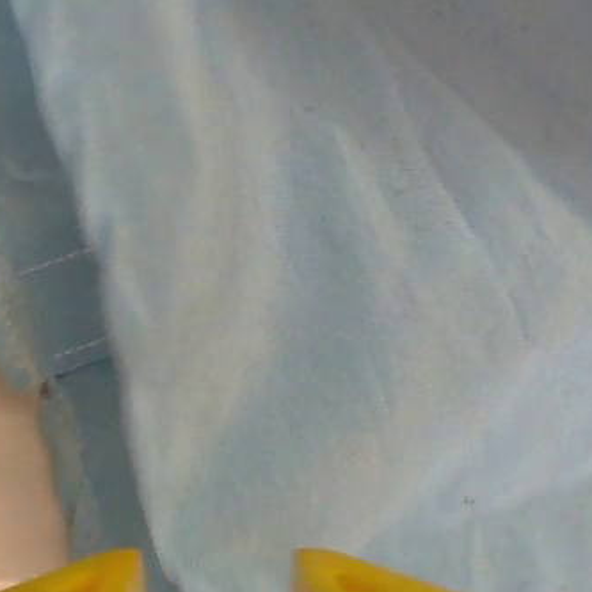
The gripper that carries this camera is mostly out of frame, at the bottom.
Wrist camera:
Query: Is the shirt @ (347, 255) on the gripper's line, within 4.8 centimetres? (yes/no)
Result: yes
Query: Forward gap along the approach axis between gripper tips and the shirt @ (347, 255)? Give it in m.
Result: 0.102 metres from the fingertips.
